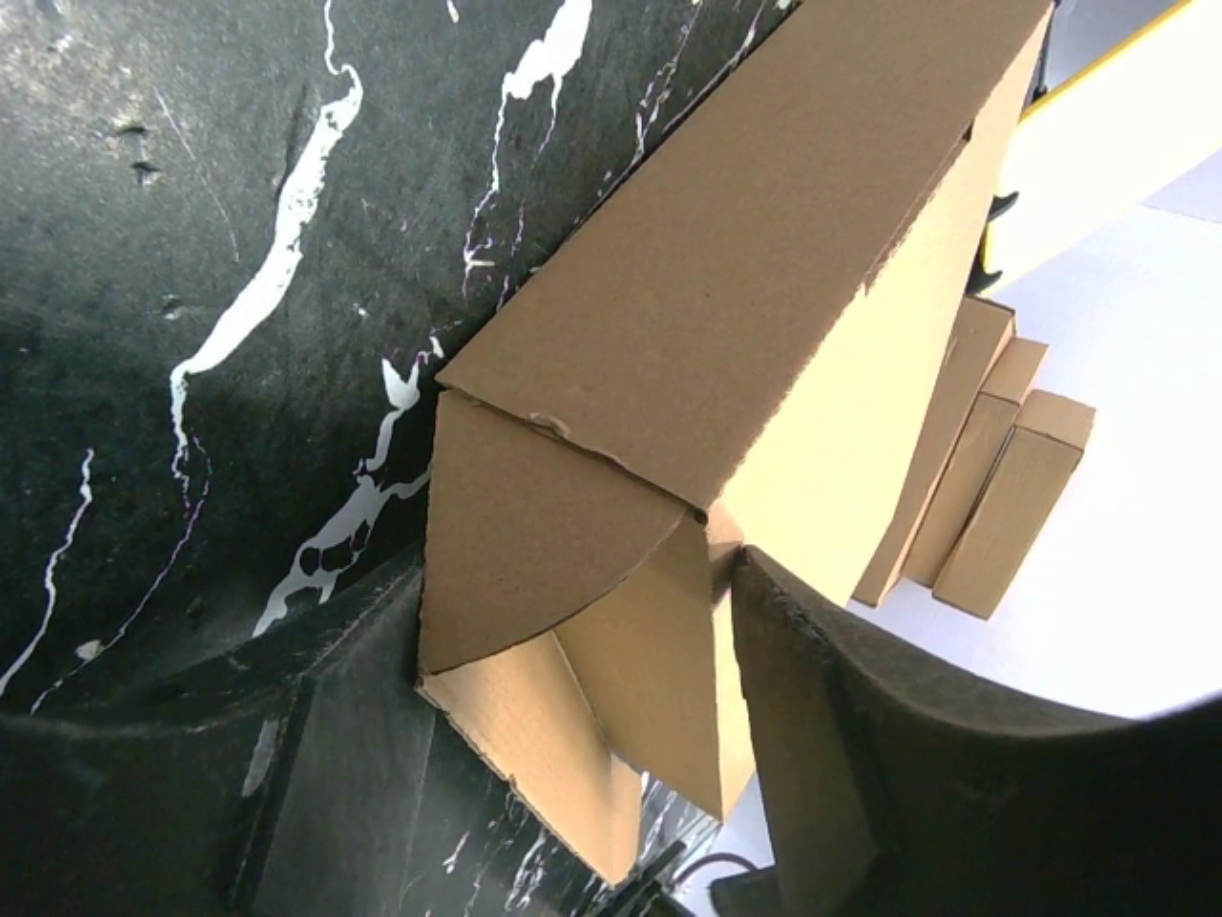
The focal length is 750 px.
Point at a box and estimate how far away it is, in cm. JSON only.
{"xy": [982, 333], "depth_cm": 57.6}
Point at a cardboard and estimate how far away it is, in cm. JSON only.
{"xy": [1037, 463], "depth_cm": 58.1}
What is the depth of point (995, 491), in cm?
60.9
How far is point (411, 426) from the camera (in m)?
0.15
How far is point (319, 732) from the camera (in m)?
0.08
